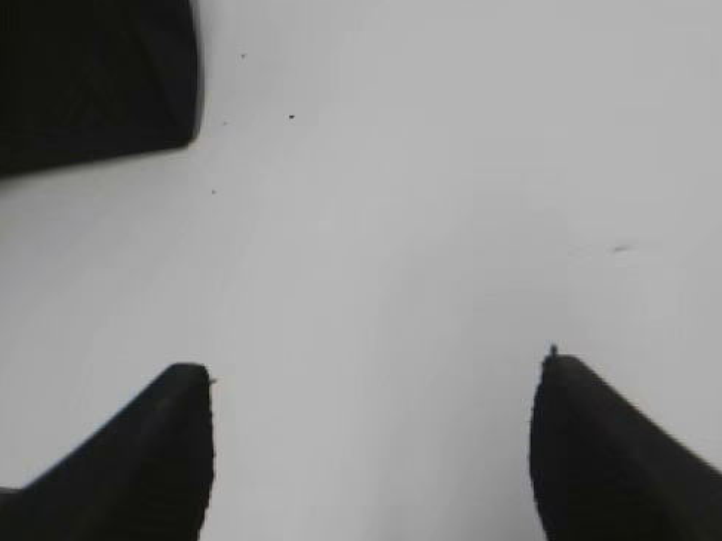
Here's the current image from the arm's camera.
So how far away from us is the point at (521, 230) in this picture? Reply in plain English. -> It's 40.2 centimetres away.
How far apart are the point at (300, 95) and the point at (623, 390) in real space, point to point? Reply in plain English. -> Best guess: 25.8 centimetres.
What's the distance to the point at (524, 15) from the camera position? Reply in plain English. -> Roughly 47.2 centimetres from the viewpoint.
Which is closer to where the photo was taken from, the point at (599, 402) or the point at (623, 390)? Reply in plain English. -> The nearer one is the point at (599, 402).
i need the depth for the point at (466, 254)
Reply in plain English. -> Maybe 39.9 centimetres.
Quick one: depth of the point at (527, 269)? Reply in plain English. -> Close to 39.1 centimetres.
